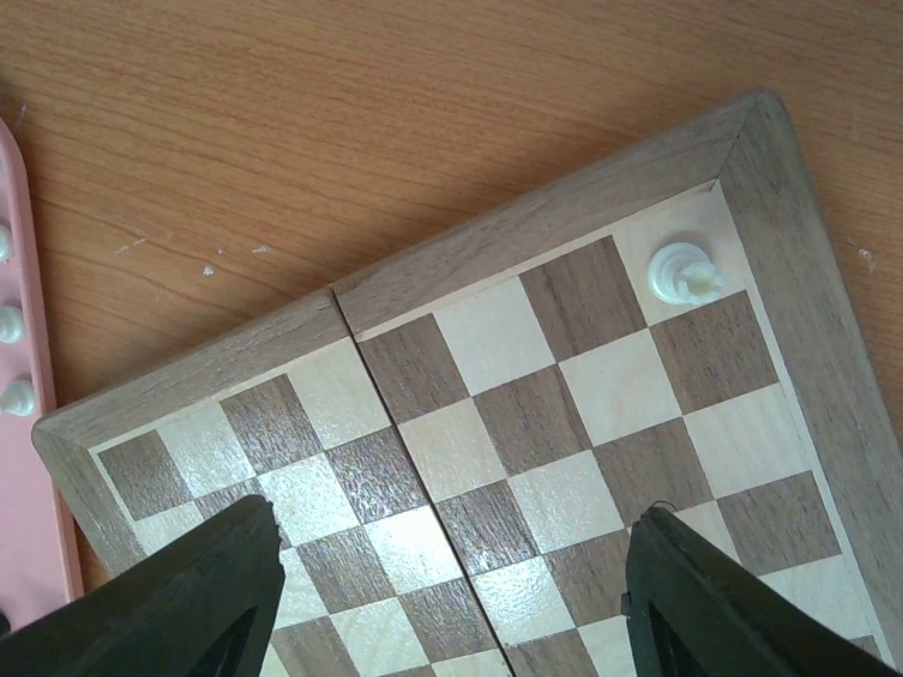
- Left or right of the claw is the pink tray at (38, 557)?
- Left.
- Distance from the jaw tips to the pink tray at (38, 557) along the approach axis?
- Roughly 11.2cm.
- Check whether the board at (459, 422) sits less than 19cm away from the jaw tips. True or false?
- True.
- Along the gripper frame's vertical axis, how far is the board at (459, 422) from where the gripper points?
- Down 3.4cm.
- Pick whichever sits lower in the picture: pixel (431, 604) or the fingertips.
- Pixel (431, 604).
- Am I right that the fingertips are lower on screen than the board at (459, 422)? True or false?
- True.
